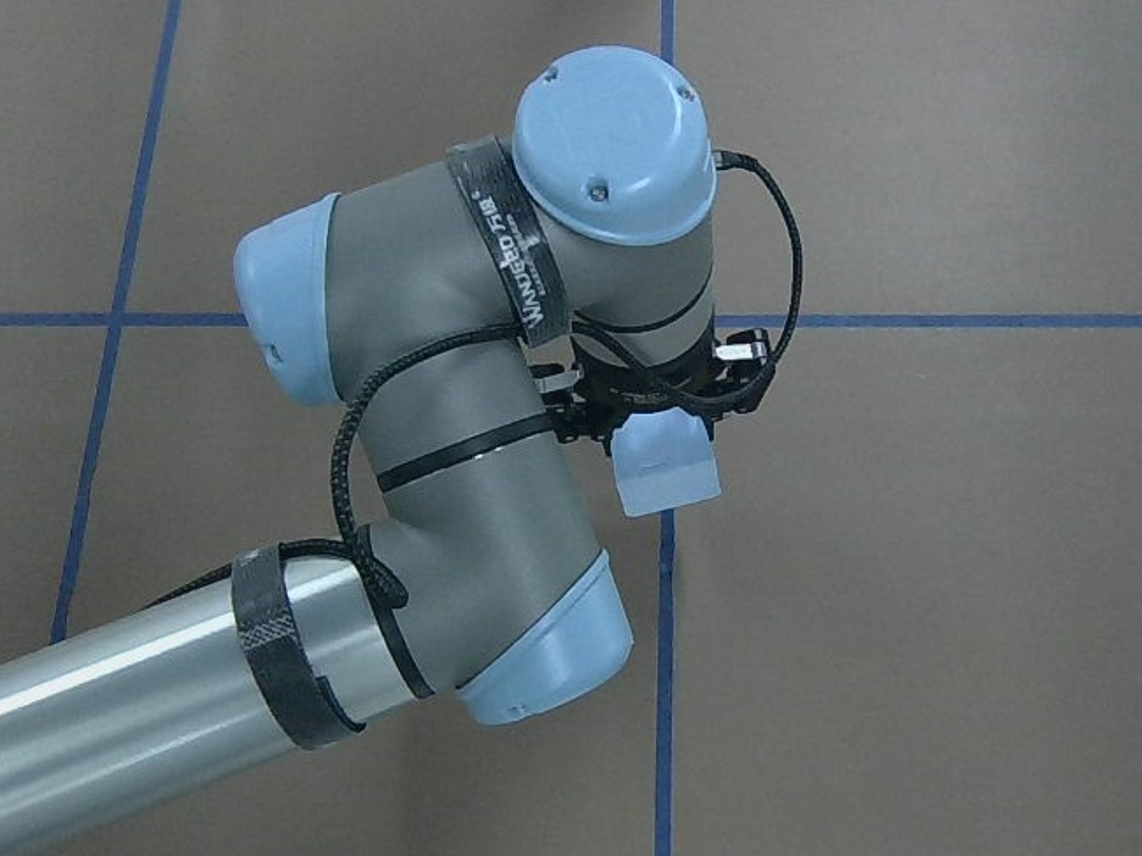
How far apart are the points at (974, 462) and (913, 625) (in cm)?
12.7
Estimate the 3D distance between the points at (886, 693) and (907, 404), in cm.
21.0
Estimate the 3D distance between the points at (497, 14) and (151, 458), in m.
0.444
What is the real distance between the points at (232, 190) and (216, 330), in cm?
11.9
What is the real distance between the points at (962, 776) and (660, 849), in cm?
19.9
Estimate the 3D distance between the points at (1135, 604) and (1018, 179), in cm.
33.8
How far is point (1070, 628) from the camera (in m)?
0.823
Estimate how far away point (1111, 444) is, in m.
0.866
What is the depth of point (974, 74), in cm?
97.9
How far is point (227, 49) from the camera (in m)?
0.976
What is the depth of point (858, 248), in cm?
92.5
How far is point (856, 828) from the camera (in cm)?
77.2
